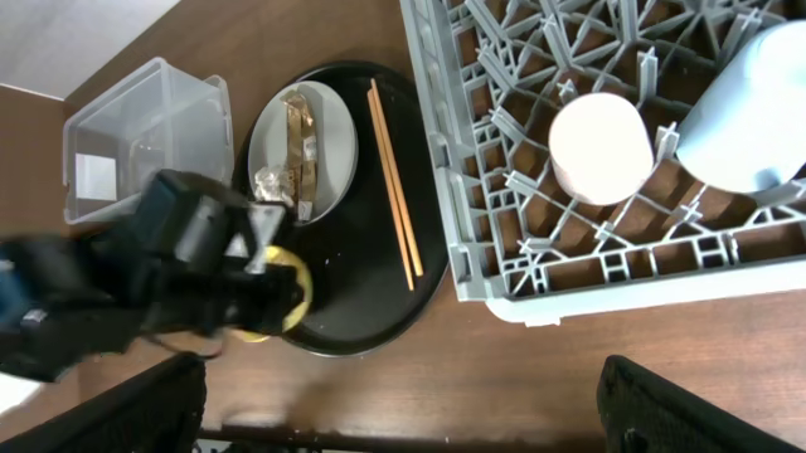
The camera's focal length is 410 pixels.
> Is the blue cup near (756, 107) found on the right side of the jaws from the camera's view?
yes
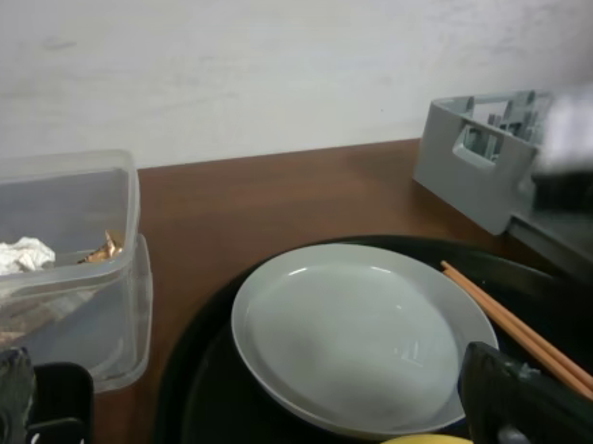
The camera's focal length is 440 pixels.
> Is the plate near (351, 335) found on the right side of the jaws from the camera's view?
yes
